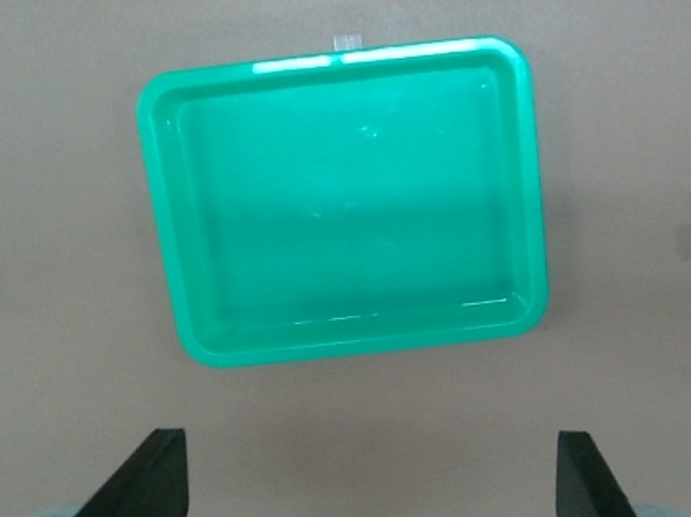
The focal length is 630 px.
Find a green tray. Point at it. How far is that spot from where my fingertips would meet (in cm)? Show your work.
Where the fingertips would meet: at (374, 445), depth ~ 16.4 cm
Green tray: at (349, 196), depth ~ 56.7 cm
Ahead = object depth - fingertip depth = 56.7 - 16.4 = 40.3 cm
Right of the fingertips ~ -4.7 cm
Down from the fingertips ~ -7.2 cm
Straight-line distance = sqrt(ahead**2 + right**2 + down**2) = sqrt(40.3**2 + (-4.7)**2 + (-7.2)**2) = 41.2 cm
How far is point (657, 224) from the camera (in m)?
0.58
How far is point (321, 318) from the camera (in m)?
0.59
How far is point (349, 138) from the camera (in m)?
0.56
